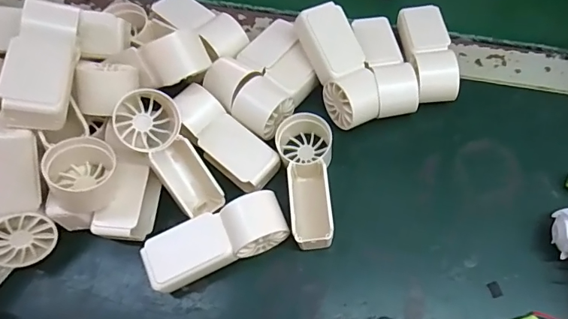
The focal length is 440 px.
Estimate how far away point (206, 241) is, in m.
0.28
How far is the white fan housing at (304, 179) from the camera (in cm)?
32.0
